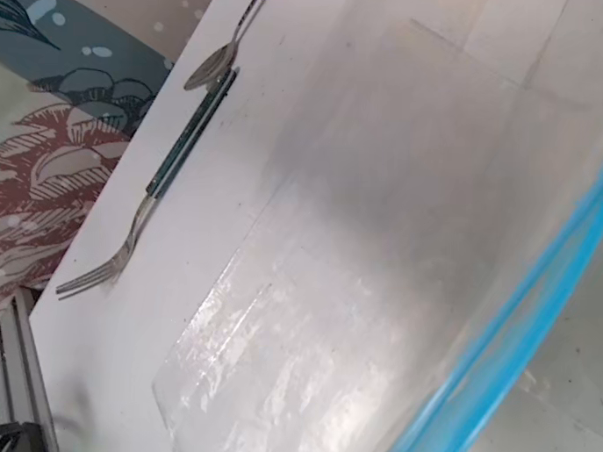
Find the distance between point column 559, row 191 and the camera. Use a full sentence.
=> Point column 559, row 191 lies at roughly 22.3 cm from the camera.
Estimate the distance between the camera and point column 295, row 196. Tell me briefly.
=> The scene depth at point column 295, row 196 is 38.2 cm.
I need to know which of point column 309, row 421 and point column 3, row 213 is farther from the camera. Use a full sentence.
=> Given point column 309, row 421 and point column 3, row 213, the farther one from the lens is point column 3, row 213.
